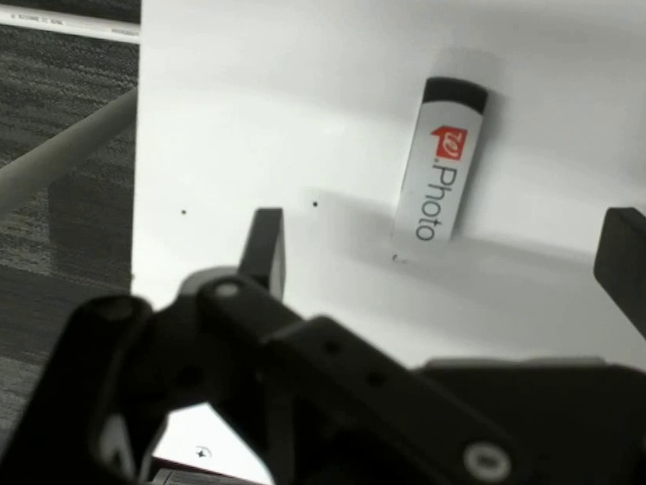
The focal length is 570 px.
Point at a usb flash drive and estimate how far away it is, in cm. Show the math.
Pixel: (442, 166)
Endpoints: (421, 246), (459, 79)
Size in pixels = √((459 − 421)² + (246 − 79)²) = 171 px
Physical size ≈ 5.6 cm
Depth = focal length × physical size ÷ size in pixels = 570 × 5.6 ÷ 171 = 18.7 cm
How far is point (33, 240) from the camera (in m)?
1.451
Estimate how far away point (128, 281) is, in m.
1.440
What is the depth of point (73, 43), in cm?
119.0
